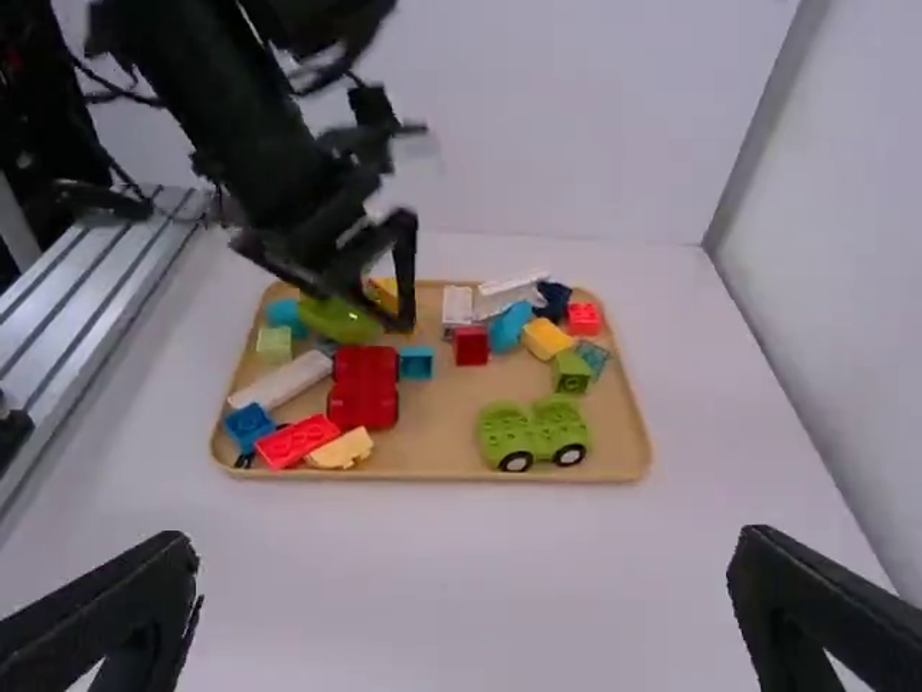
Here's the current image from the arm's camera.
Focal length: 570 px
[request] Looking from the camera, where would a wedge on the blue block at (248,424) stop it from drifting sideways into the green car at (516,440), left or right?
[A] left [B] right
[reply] B
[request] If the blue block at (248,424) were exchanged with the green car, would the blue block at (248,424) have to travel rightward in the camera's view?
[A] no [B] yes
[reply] B
